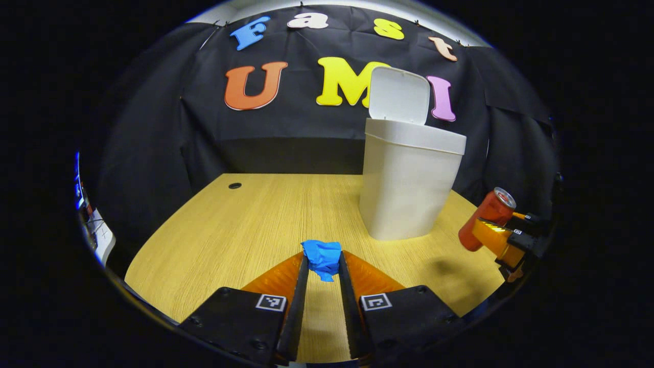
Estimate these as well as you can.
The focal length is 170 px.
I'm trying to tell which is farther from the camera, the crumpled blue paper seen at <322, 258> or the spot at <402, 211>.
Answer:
The spot at <402, 211>.
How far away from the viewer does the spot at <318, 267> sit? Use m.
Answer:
About 0.124 m.
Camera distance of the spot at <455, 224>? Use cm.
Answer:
About 35.9 cm.
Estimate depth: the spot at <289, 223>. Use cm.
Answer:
About 37.8 cm.
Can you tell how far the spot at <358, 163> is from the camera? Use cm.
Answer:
About 68.5 cm.
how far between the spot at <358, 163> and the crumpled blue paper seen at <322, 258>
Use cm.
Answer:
About 60.1 cm.
